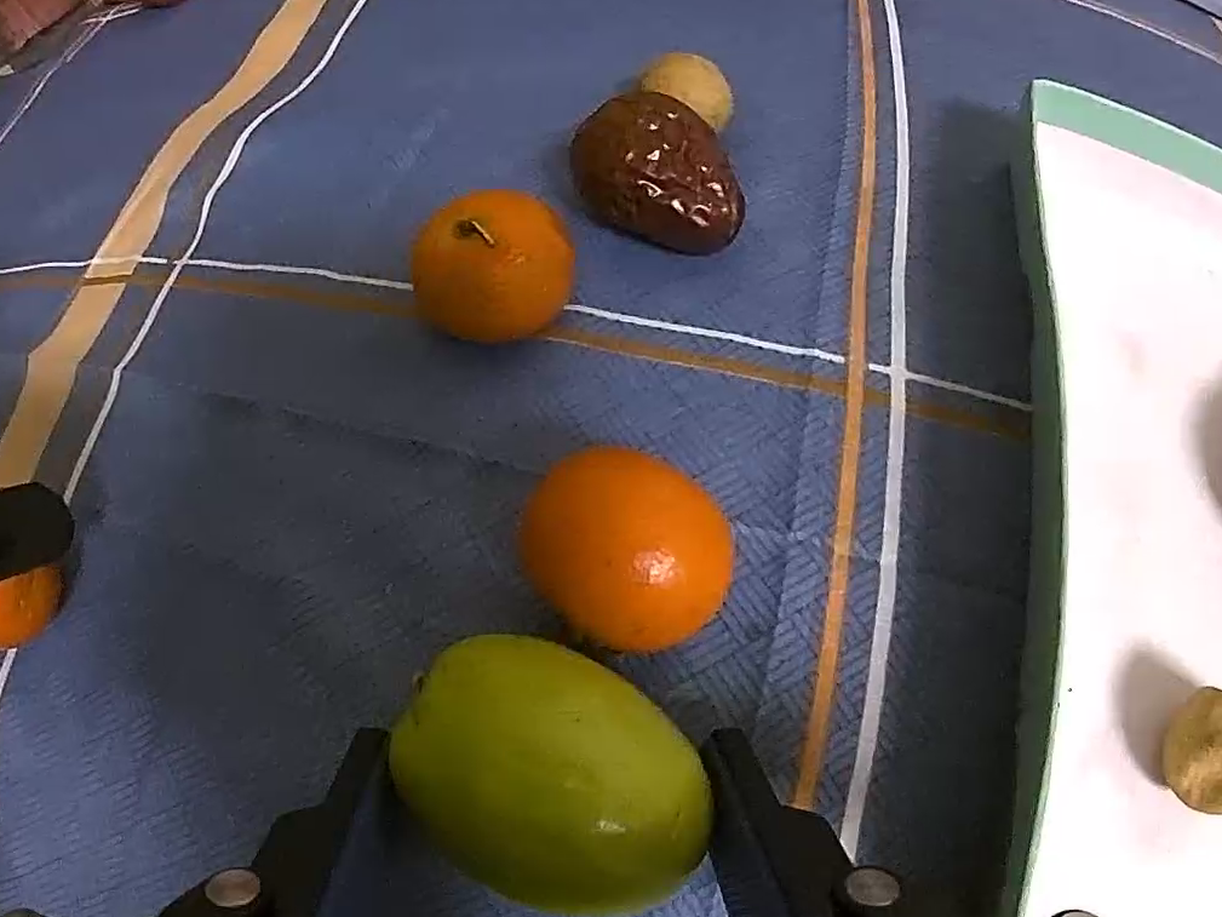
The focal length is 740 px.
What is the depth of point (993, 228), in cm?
15.0
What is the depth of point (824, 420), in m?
0.142
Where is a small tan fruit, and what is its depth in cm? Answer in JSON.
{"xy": [687, 86], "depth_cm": 15.9}
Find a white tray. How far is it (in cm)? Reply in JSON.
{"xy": [1152, 305], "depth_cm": 13.3}
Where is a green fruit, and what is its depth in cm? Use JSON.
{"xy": [549, 787], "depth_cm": 9.5}
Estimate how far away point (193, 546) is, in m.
0.158
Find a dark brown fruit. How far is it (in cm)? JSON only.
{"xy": [658, 175], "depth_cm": 14.5}
